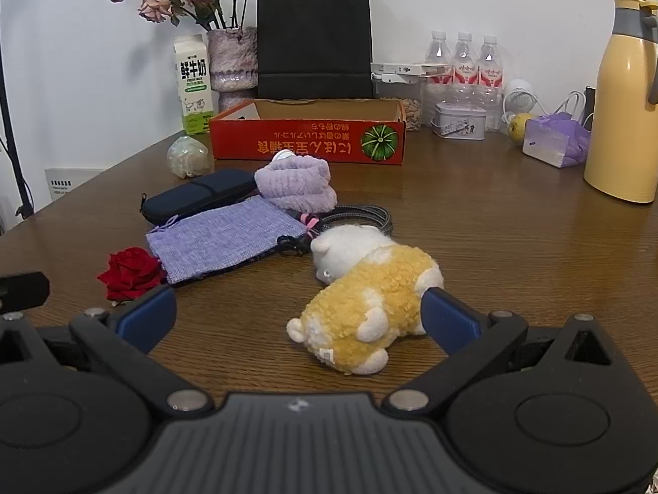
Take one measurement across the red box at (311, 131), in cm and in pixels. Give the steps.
True size: about 32.3 cm
Opposite edges: (209, 131), (404, 131)
Size in pixels = 404 - 209 = 195 px
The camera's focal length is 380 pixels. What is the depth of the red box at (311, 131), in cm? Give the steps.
Depth = focal length * true size / size in pixels = 380 * 32.3 / 195 = 62.9 cm
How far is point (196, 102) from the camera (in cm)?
82.9
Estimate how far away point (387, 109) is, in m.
0.764
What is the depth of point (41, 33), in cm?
101.9
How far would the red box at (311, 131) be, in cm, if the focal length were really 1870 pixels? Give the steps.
Depth = focal length * true size / size in pixels = 1870 * 32.3 / 195 = 309.7 cm
